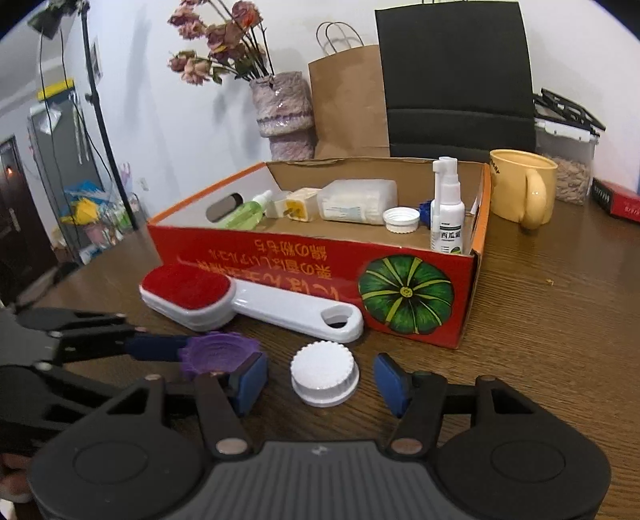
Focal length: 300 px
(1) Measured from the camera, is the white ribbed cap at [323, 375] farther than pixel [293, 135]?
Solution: no
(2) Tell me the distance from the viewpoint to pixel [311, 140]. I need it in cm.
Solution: About 64.9 centimeters.
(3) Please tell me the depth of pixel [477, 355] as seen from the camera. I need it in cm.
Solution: 17.1 centimeters, roughly.
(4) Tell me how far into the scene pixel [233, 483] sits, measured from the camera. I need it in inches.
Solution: Looks like 1.7 inches.
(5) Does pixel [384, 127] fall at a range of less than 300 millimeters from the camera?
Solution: no
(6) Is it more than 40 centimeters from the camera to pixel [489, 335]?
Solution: no
